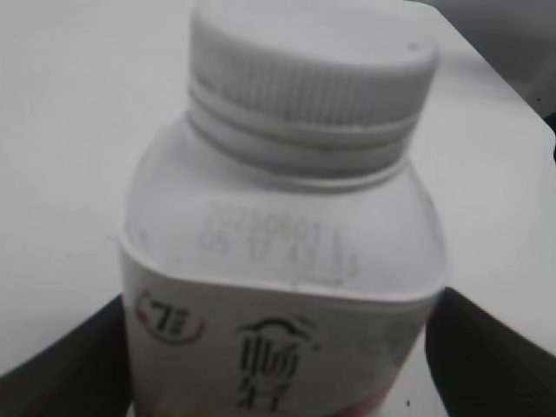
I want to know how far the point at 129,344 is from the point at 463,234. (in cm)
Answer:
16.4 centimetres
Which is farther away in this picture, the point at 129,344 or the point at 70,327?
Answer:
the point at 70,327
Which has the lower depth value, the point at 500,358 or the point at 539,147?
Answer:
the point at 500,358
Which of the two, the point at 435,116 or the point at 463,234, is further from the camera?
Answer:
the point at 435,116
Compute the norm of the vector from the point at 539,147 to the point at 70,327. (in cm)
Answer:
29.1 centimetres
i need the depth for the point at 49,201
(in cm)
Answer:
19.4 centimetres
